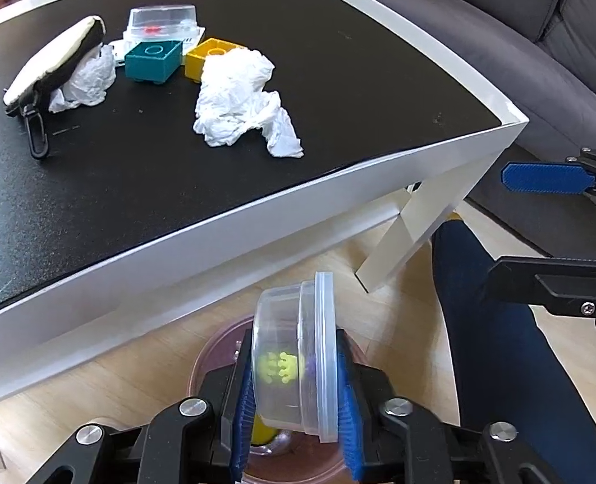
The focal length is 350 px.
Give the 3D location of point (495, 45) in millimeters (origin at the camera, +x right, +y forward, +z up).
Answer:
(397, 531, 402)

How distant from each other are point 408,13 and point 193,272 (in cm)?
61.6

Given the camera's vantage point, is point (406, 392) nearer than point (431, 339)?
Yes

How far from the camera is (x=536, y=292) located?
0.097 metres

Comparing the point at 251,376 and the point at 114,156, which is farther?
the point at 114,156

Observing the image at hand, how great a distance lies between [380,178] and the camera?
0.224m

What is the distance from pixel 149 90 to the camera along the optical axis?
20.2cm

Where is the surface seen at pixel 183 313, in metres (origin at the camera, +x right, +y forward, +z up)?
(-0.137, 0.390, -0.084)

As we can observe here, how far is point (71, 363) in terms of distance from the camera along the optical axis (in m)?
0.316

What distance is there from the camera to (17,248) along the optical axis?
125 millimetres

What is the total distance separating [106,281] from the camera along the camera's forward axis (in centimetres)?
14.3

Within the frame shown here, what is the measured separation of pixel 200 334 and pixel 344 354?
1.695ft

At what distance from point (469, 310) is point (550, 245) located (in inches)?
24.43

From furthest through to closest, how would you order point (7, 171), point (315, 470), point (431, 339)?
point (431, 339) > point (315, 470) > point (7, 171)

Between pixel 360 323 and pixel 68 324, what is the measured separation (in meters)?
0.557

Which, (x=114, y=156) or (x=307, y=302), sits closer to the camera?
(x=307, y=302)

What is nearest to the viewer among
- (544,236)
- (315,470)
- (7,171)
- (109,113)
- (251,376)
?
(251,376)

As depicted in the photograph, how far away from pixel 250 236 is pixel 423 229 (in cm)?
37.2

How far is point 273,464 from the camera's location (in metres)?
0.447

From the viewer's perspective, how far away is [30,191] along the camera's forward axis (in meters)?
0.143

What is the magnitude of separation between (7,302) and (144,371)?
0.453m

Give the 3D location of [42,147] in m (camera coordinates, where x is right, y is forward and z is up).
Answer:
(-0.146, 0.153, 0.057)

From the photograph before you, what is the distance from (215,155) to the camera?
179mm
